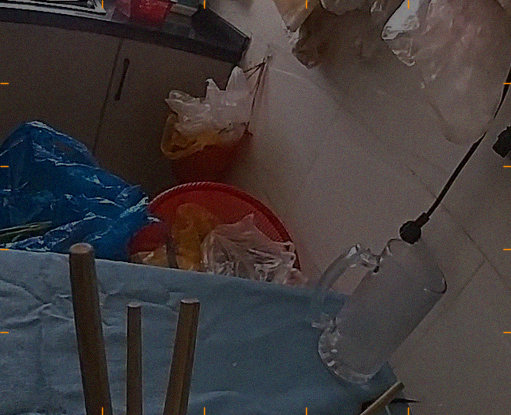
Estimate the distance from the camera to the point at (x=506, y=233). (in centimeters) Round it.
roughly 59 cm
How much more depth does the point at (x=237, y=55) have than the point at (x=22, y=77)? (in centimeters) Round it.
roughly 20 cm
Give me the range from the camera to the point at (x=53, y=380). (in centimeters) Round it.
roughly 34 cm
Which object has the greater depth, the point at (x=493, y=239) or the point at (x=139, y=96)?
the point at (x=139, y=96)
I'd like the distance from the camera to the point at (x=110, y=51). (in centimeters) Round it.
roughly 121 cm
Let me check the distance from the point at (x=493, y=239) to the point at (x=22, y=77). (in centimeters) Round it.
roughly 114 cm
